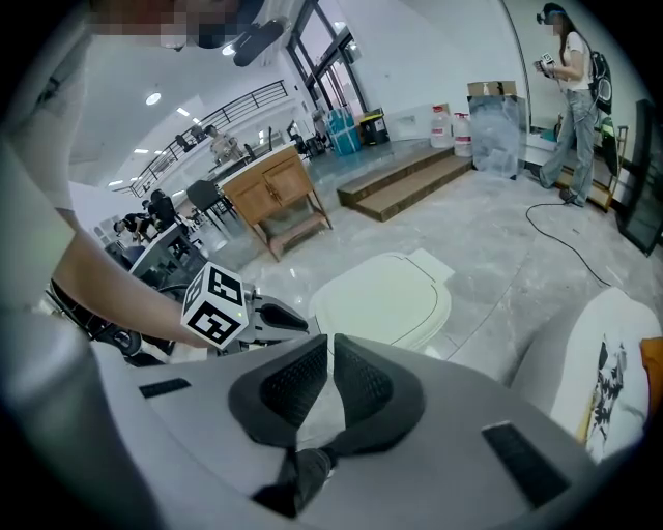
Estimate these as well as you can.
the wooden cabinet at (275, 192) to point (298, 164) dist	10in
